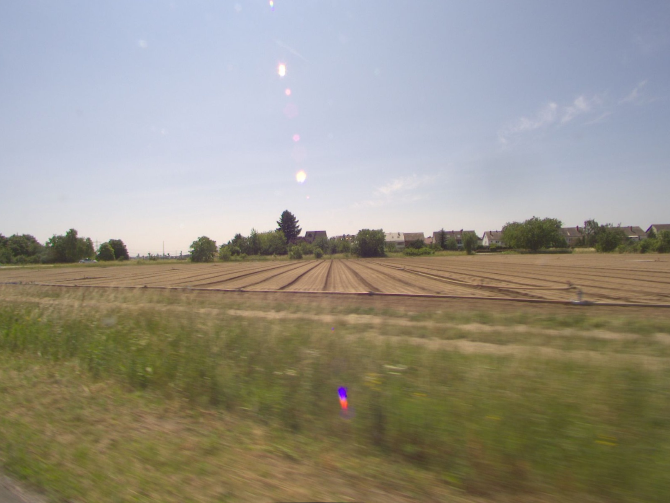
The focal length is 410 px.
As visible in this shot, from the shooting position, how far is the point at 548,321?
8334 millimetres

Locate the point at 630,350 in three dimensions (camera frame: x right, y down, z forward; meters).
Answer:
(4.20, 1.36, 6.03)

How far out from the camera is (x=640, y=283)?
18.9 meters

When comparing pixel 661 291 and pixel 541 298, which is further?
pixel 661 291

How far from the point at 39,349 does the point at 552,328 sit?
355 inches

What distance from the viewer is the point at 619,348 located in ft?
19.7

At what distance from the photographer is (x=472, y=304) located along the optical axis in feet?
38.0

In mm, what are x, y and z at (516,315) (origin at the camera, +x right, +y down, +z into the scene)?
(3672, 1240, 8498)

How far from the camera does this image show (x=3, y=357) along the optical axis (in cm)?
645

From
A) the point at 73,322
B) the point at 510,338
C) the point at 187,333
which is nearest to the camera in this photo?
the point at 187,333

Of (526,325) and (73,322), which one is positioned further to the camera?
(526,325)

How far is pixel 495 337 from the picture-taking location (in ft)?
22.5

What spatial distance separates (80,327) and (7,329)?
93.2 inches

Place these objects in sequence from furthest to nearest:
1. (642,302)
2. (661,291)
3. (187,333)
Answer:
(661,291) → (642,302) → (187,333)

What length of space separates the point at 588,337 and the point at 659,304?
7184mm

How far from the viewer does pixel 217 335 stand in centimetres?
630

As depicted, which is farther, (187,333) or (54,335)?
(54,335)

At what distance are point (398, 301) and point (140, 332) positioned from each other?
7946mm

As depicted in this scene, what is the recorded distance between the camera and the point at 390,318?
25.3ft

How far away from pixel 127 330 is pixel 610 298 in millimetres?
14147

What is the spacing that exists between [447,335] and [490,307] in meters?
4.15

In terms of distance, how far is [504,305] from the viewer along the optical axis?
37.7 ft

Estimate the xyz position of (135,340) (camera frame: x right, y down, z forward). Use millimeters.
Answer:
(-2862, 1230, 5743)
